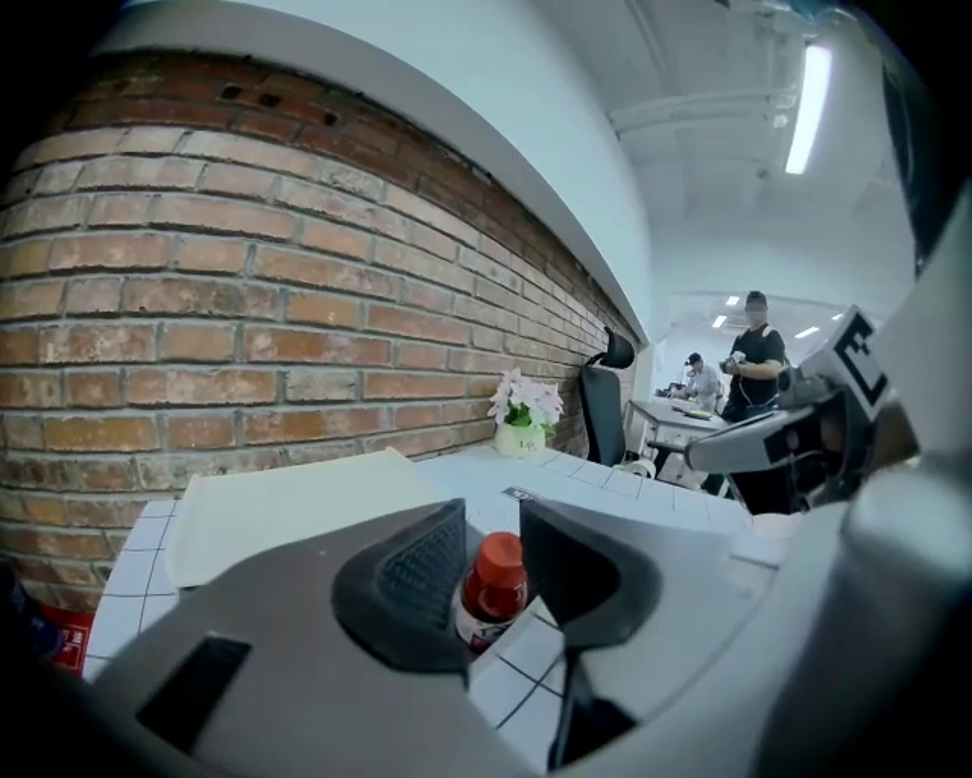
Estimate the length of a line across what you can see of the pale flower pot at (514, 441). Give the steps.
Real size ≈ 12.1 cm
Edges: (494, 440), (544, 440)
Size in pixels = 544 - 494 = 50 px
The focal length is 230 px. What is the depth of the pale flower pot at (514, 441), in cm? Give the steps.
Distance = focal length * real size / size in pixels = 230 * 12.1 / 50 = 55.7 cm
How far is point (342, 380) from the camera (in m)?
0.335
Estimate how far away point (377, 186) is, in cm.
30.8
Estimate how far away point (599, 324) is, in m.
1.197
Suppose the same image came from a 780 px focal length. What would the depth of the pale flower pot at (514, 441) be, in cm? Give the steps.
Distance = focal length * real size / size in pixels = 780 * 12.1 / 50 = 188.8 cm
